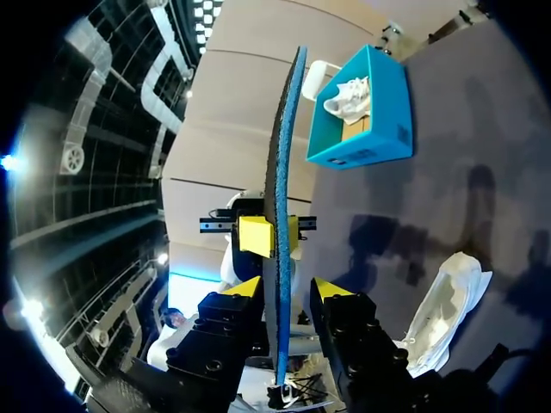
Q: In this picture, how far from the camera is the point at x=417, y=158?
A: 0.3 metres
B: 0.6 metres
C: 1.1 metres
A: A
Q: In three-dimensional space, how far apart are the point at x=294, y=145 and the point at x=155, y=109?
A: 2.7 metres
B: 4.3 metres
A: B
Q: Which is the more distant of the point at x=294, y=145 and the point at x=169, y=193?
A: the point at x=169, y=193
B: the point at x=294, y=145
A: B
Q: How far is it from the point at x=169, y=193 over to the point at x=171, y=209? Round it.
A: 0.2 metres.
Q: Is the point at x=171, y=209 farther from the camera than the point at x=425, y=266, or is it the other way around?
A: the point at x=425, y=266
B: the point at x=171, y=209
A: B
